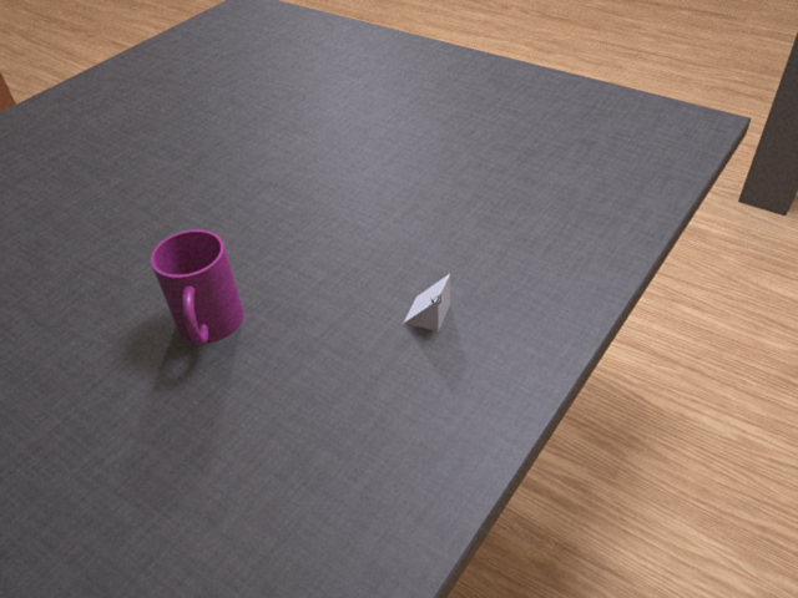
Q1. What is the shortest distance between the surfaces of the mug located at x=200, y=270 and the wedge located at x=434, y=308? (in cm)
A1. 17.0

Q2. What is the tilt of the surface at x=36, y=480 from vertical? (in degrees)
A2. 90

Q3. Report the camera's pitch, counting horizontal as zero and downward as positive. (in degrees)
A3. 44

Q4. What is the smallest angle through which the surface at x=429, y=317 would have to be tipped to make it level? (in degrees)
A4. 90

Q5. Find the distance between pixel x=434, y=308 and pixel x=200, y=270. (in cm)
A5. 22.6

